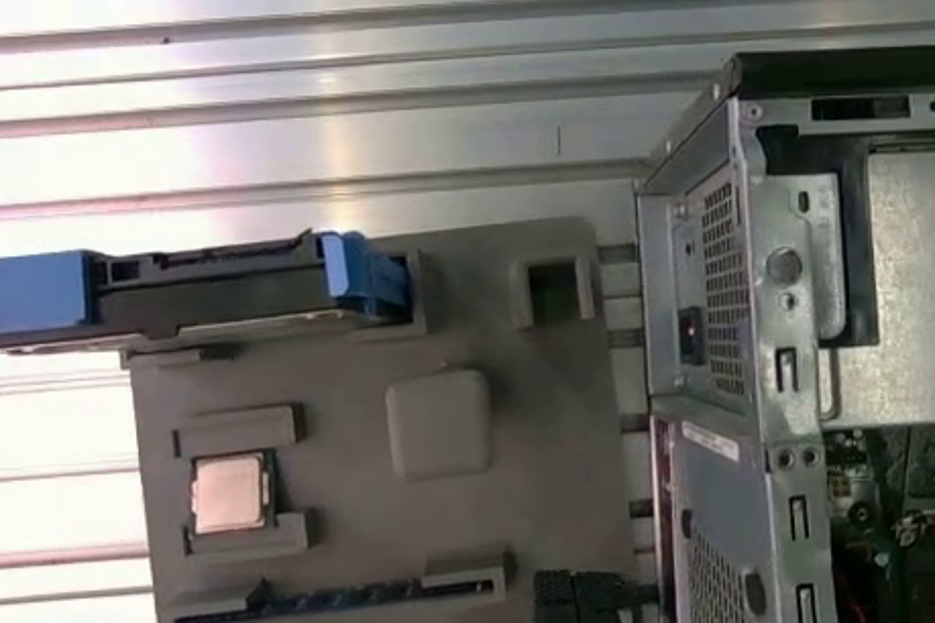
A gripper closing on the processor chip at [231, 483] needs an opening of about 3.3 centimetres.
